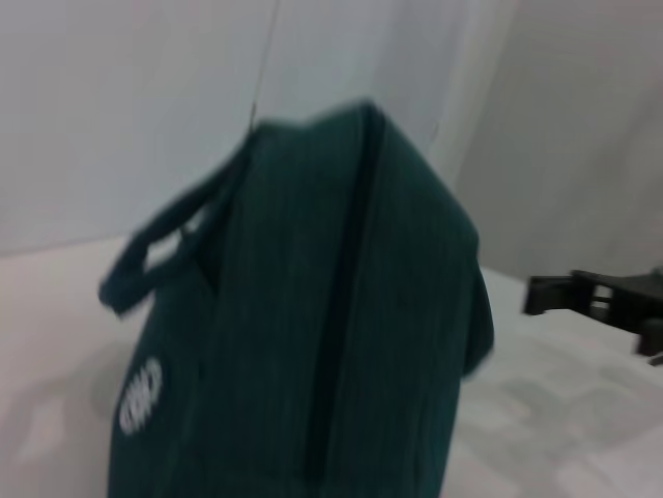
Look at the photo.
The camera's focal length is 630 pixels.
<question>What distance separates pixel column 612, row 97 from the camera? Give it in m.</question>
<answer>1.387 m</answer>
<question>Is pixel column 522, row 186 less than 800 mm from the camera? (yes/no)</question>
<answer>no</answer>
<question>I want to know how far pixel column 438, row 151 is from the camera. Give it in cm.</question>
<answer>135.0 cm</answer>
